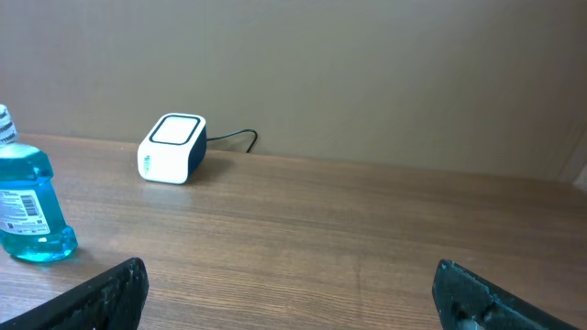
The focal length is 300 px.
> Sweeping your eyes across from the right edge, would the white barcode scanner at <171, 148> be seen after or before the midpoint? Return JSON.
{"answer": "after"}
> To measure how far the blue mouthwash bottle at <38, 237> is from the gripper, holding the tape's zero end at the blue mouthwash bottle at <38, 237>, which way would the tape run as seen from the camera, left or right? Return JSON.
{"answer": "right"}
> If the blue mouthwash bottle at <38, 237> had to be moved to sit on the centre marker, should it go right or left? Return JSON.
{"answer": "right"}
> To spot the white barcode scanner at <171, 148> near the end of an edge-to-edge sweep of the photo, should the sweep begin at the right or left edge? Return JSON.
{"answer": "right"}
